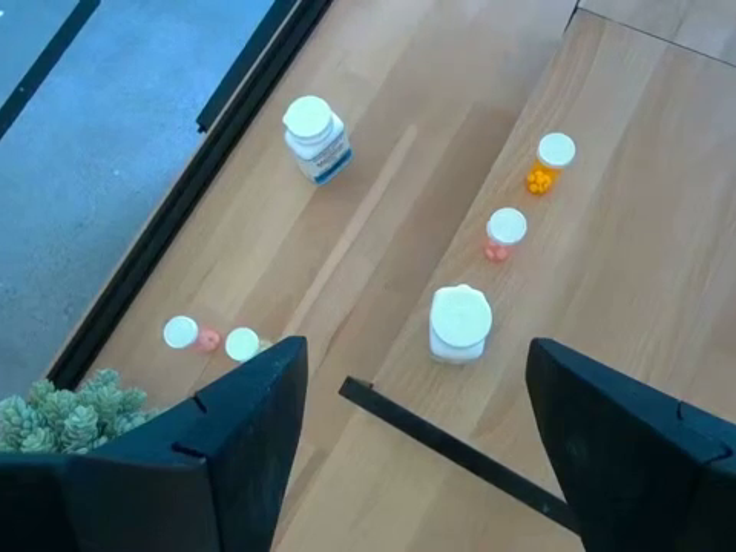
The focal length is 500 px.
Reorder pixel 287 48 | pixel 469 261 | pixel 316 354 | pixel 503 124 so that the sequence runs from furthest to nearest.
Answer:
pixel 287 48 > pixel 503 124 > pixel 316 354 > pixel 469 261

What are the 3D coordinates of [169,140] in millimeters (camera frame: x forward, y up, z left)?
(1482, 404, 592)

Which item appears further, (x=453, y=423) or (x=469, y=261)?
(x=469, y=261)

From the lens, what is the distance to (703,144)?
0.422m

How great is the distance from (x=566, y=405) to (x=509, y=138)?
1.291 feet

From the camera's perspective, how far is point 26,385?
1346mm

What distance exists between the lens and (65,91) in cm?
158.4

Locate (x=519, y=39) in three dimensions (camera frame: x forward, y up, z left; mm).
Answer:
(514, 246, -157)

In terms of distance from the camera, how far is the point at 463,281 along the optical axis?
1.354 ft

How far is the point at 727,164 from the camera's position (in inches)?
16.35

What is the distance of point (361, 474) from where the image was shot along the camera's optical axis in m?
0.428

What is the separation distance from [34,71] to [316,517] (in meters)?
1.821

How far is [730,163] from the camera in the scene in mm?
415

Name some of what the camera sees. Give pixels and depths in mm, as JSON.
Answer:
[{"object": "green plant", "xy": [52, 417], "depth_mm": 343}]

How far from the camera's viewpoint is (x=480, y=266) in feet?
1.362

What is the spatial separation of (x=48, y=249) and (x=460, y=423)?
58.12 inches

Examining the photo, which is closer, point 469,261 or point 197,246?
point 469,261

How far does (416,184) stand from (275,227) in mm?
145
